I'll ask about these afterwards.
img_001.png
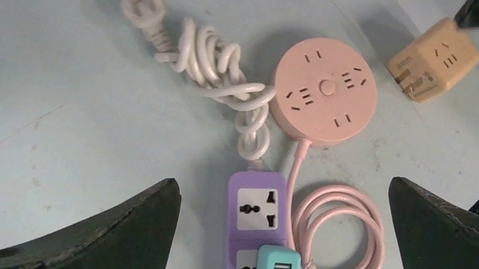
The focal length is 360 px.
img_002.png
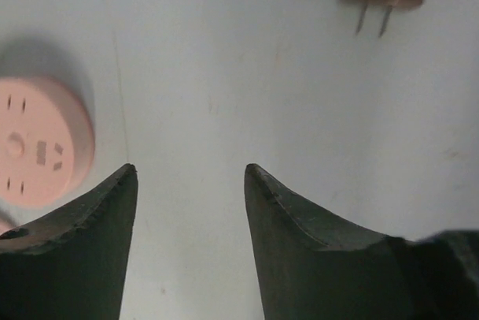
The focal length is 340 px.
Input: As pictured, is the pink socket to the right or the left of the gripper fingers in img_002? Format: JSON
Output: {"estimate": "left"}
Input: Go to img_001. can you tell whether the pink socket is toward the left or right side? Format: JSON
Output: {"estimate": "right"}
